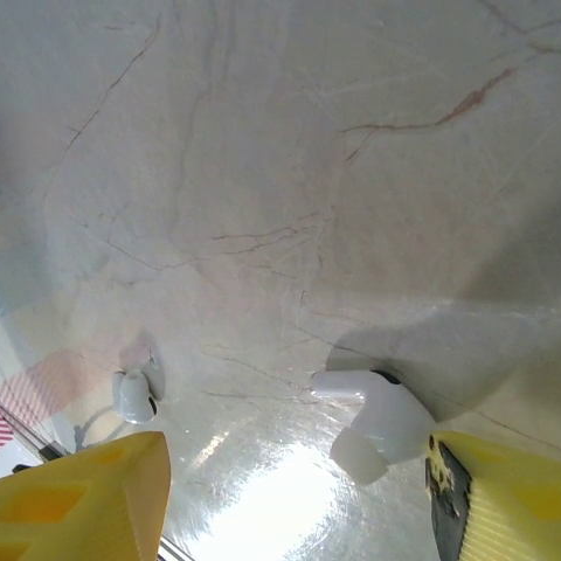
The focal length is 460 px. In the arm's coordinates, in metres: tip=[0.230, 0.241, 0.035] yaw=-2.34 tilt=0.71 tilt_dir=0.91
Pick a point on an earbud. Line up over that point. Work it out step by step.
Earbud: pixel (376, 422)
Going straight down, the gripper lands at: (352, 399)
Error right in the picture ≈ 0.008 m
Error up in the picture ≈ 0.001 m
Picture right, in the arm's axes = (cos(yaw), sin(yaw)) = (cos(-2.34), sin(-2.34)) = (-0.696, -0.718)
Picture up, in the arm's axes = (-sin(yaw), cos(yaw)) = (0.718, -0.696)
Move = error right * picture right + error up * picture up = 0.008 * (-0.696, -0.718) + 0.001 * (0.718, -0.696) = (-0.005, -0.006) m
New position = tip + move = (0.230, 0.241) + (-0.005, -0.006) = (0.225, 0.235) m
Length of the move = sqrt((-0.005)^2 + (-0.006)^2) = 0.008 m
Lined up before moving (within 0.02 m)? 0.008 < 0.02, so yes
